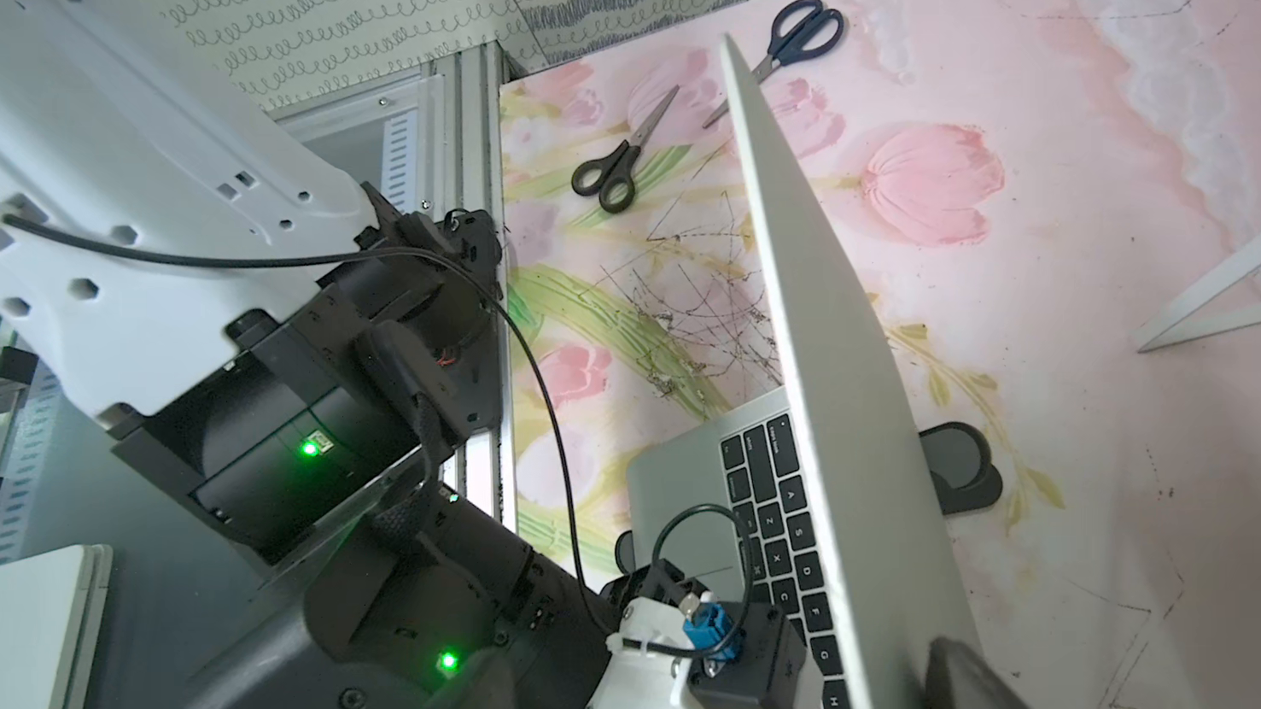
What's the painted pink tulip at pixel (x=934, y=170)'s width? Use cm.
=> 11.0 centimetres
